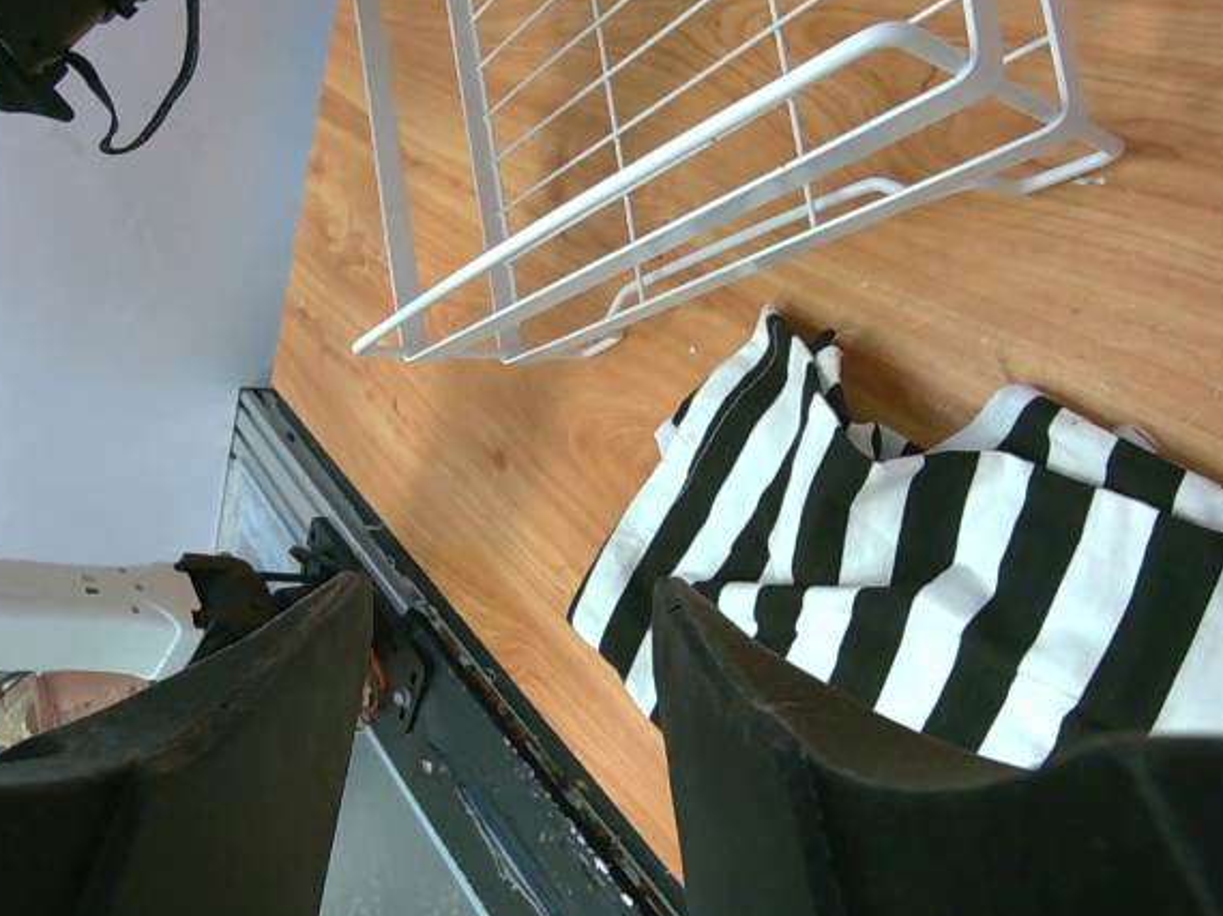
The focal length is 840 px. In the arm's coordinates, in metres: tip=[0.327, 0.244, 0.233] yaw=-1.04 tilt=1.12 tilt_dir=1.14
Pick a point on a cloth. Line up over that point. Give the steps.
Cloth: at (1020, 584)
Where the gripper would land: (987, 533)
Gap right in the picture ≈ 0.011 m
Gap up in the picture ≈ -0.016 m
Picture right, in the arm's axes = (cos(yaw), sin(yaw)) = (cos(-1.04), sin(-1.04)) = (0.506, -0.862)
Picture up, in the arm's axes = (-sin(yaw), cos(yaw)) = (0.862, 0.506)
Move = gap right × picture right + gap up × picture up = 0.011 × (0.506, -0.862) + (-0.016) × (0.862, 0.506) = (-0.008, -0.018) m
New position = tip + move = (0.327, 0.244) + (-0.008, -0.018) = (0.319, 0.226) m
Distance to move = √((-0.008)² + (-0.018)²) = 0.01970 m
Lined up before moving (within 0.02 m)? 0.01970 < 0.02, so yes
